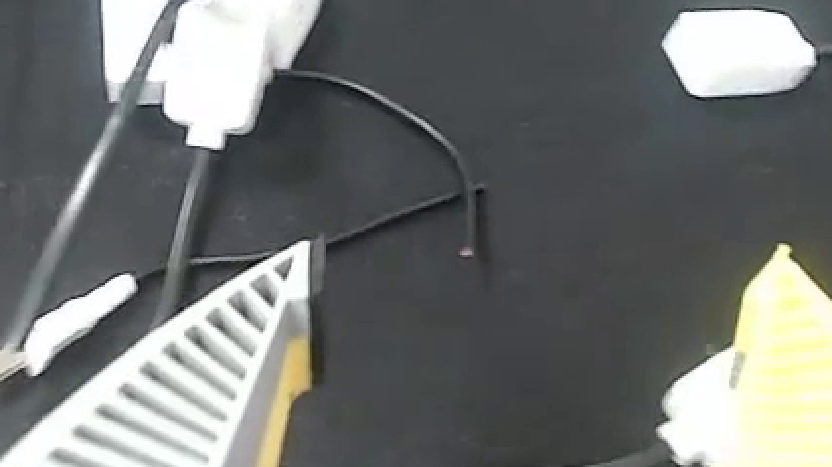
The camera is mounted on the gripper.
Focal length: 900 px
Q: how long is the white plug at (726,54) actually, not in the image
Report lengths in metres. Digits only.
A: 0.054
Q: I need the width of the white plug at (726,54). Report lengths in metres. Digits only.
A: 0.032
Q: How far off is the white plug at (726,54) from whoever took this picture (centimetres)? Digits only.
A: 33.5
